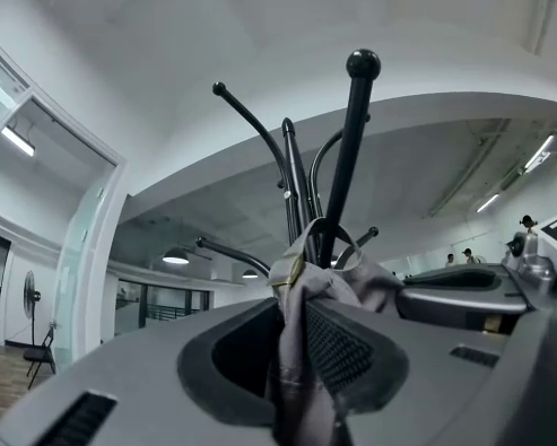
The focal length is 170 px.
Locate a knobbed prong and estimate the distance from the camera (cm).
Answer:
[351,142], 10.7 cm

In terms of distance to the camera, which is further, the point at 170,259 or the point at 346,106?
the point at 170,259

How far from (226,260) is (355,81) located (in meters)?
4.544

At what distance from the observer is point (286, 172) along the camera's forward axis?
25.7 cm

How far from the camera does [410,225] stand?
16.700ft

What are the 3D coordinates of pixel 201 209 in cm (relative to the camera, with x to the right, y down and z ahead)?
(-159.7, -27.5, 338.4)

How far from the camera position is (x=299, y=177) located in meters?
0.255

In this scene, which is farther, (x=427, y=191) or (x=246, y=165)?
(x=427, y=191)

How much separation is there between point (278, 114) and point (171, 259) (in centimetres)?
325.6

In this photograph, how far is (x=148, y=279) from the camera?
146.28 inches

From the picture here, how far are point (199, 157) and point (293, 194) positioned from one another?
898 millimetres

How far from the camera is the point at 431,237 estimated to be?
15.599 ft

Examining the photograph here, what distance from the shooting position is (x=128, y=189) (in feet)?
3.588

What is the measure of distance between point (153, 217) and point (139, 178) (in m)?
2.788

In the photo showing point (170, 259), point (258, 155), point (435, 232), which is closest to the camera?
point (258, 155)

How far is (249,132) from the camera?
2.705ft

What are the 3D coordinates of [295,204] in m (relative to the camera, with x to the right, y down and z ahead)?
(0.023, -0.025, 0.234)

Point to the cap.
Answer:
[301,381]

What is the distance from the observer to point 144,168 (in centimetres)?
121.8
